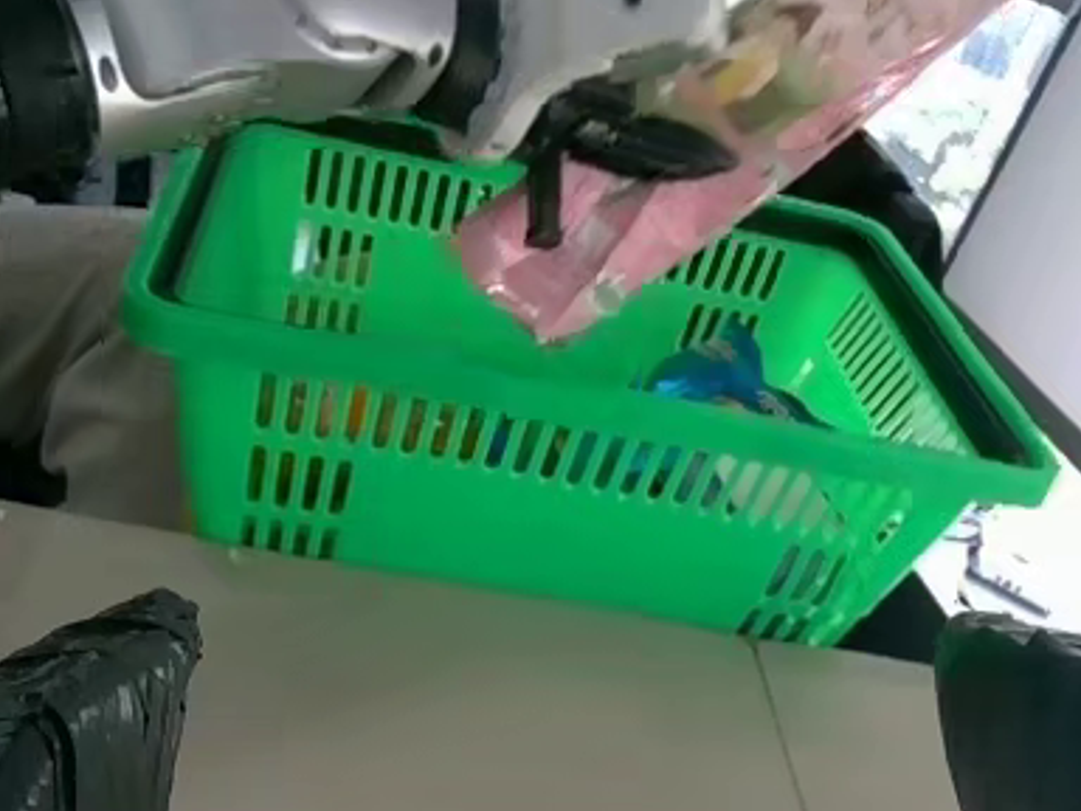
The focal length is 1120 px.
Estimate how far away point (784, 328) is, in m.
0.699
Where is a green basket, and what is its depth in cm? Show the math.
Pixel: (378, 420)
Opposite edges: (128, 303), (1053, 469)
Apparent size = sqrt((1053 - 128)**2 + (469 - 303)**2) = 940 px
Actual size ~ 35.9 cm
Depth = focal length * actual size / apparent size = 1120 * 35.9 / 940 = 42.8 cm
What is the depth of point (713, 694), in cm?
46.2
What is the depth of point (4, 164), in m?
0.269
